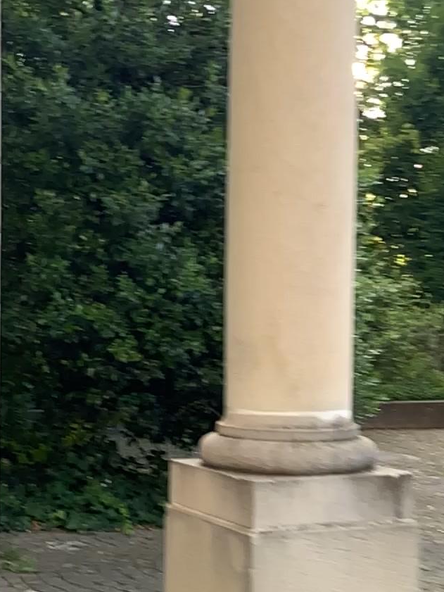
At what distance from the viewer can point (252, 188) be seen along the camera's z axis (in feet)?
7.88

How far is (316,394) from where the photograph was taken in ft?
7.76

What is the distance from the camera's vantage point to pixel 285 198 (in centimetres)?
236

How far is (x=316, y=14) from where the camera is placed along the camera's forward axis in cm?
237

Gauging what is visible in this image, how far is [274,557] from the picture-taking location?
228 centimetres

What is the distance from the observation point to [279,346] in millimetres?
2387

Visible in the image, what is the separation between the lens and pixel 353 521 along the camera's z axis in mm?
2280

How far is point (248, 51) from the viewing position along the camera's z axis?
8.14 ft

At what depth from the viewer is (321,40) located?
7.75 feet
